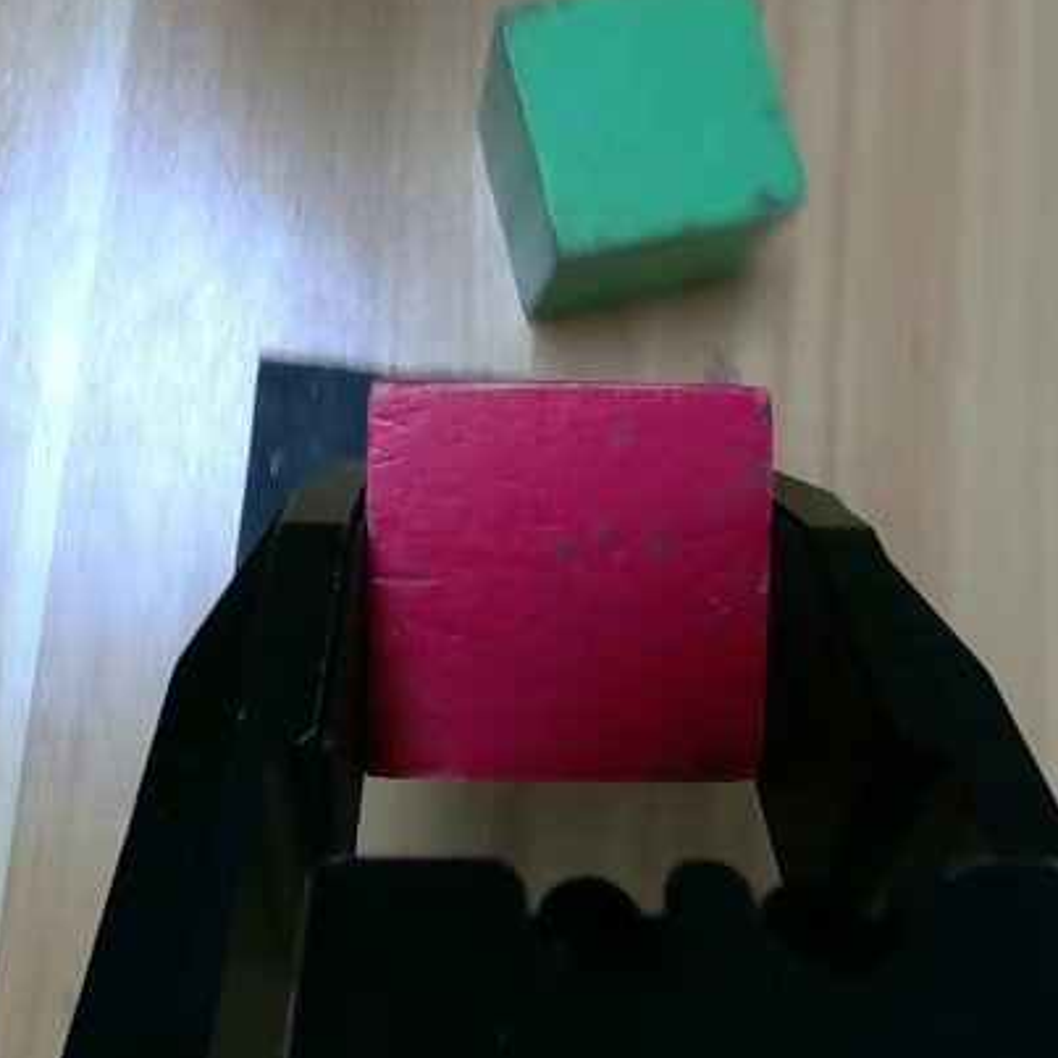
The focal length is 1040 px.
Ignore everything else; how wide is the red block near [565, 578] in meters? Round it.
0.04 m.
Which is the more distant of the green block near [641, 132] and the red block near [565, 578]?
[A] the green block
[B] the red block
A
